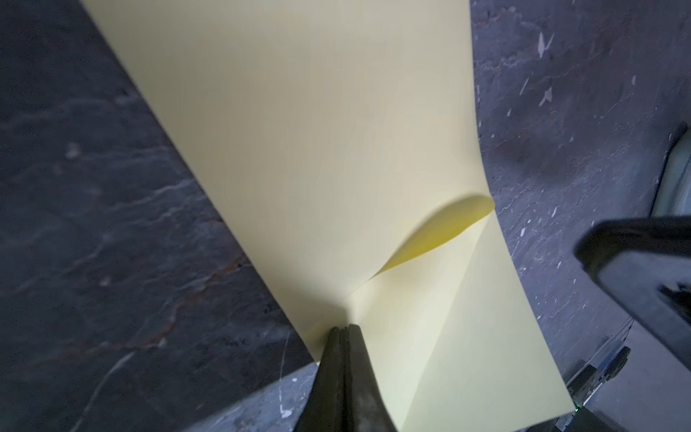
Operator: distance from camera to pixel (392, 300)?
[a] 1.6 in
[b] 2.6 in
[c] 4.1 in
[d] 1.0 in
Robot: [c] 4.1 in
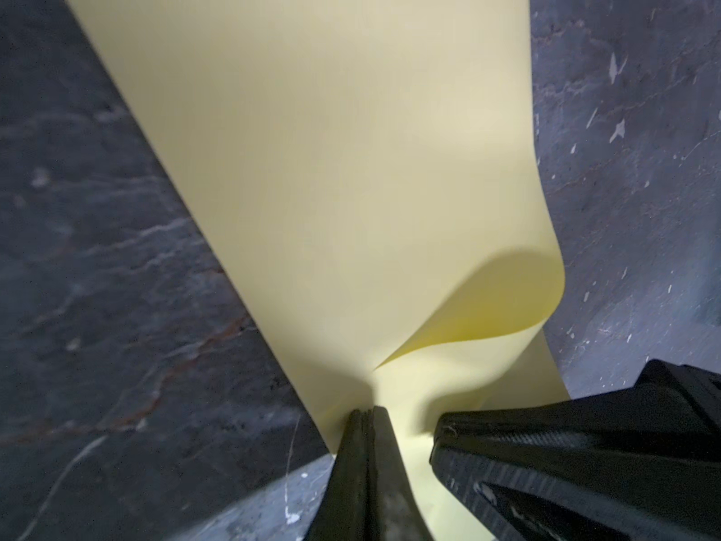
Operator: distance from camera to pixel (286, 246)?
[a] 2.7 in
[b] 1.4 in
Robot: [a] 2.7 in
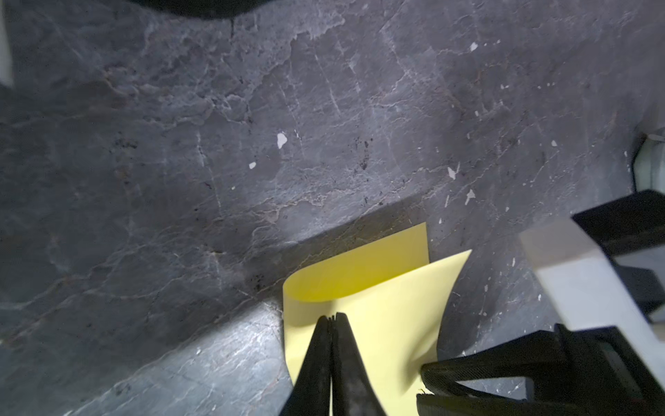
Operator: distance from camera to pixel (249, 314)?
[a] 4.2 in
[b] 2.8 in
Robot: [a] 4.2 in
